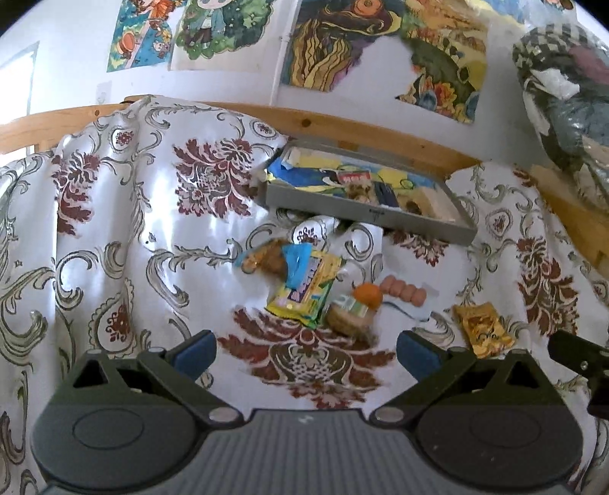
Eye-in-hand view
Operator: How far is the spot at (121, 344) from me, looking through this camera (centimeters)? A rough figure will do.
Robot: Around 20 cm
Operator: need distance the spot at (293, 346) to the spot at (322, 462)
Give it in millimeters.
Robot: Around 225 mm
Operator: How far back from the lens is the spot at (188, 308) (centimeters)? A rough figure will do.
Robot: Around 25 cm
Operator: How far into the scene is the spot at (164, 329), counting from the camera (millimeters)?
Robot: Around 200 mm
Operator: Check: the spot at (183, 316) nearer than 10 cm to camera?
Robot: No
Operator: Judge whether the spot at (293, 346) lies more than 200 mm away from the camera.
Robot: Yes
